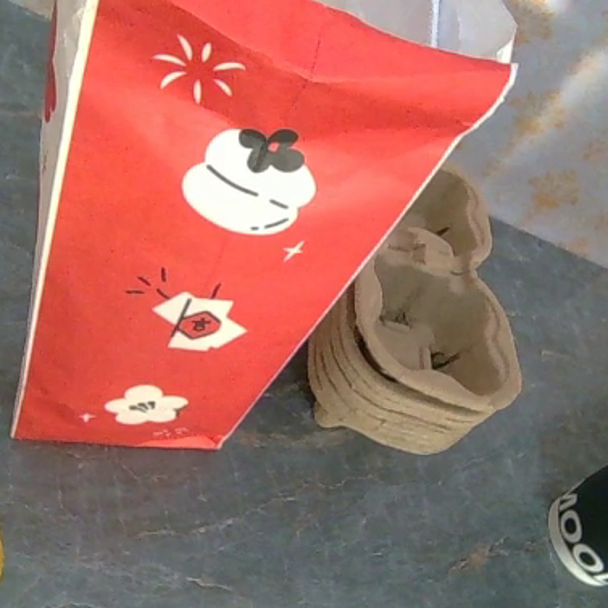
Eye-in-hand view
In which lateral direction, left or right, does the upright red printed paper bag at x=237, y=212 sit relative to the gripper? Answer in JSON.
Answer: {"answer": "left"}
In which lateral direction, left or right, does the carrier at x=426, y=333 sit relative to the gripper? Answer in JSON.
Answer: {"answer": "right"}
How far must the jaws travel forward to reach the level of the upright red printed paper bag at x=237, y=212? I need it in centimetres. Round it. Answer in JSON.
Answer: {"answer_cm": 12}
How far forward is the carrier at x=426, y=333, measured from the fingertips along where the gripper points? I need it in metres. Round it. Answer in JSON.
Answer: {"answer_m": 0.28}
